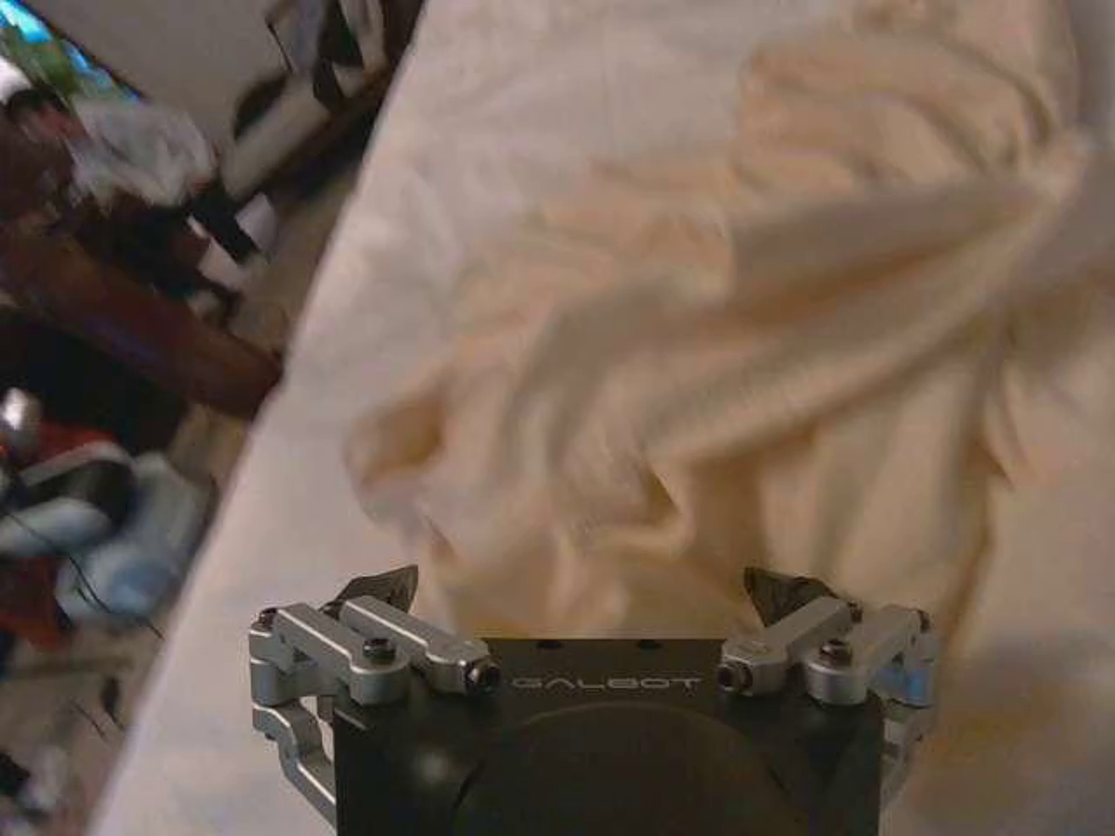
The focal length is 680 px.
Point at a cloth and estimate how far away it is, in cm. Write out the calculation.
Location: (148, 152)
Endpoints: (143, 103), (143, 199)
Span in pixels = 199 - 103 = 96 px
Real span ≈ 44.0 cm
Depth = focal length × real span / span in pixels = 680 × 44.0 / 96 = 311.7 cm
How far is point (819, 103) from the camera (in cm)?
30.7
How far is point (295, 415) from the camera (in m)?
0.585
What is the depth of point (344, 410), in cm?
53.6
